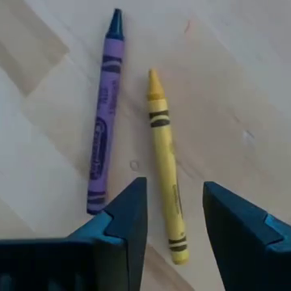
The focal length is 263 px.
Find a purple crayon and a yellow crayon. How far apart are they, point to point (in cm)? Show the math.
Purple crayon: at (102, 114), depth: about 11.6 cm
Yellow crayon: at (164, 165), depth: about 11.7 cm
Offset across the image: about 3.6 cm
Depth offset = 11.7 - 11.6 = 0.1 cm
Distance = sqrt(offset across the image^2 + depth offset^2) = sqrt(3.6^2 + 0.1^2) = 3.6 cm
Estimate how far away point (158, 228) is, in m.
0.13
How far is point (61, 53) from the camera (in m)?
0.12
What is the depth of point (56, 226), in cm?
13.7
